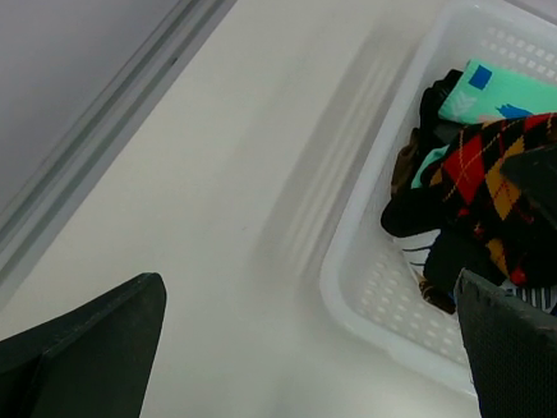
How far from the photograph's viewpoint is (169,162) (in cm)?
46.7

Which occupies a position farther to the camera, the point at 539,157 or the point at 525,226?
the point at 525,226

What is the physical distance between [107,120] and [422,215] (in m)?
0.316

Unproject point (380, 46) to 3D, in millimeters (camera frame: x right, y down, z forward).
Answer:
(115, -182, 560)

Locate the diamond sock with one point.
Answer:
(486, 170)

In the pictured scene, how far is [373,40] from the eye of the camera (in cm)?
56.3

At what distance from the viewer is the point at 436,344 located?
16.46 inches

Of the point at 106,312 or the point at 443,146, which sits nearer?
the point at 106,312

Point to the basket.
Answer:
[397, 303]

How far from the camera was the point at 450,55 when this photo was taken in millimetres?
487

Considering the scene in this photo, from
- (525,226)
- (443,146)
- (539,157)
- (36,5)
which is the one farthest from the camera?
(443,146)

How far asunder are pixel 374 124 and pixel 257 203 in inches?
6.04

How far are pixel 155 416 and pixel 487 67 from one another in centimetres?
42.4

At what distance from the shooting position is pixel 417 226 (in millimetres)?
404

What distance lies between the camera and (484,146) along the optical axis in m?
0.361

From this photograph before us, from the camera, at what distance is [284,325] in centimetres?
41.4

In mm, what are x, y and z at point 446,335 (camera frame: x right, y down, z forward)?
(145, 109, 422)

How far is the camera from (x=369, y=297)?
1.409 feet
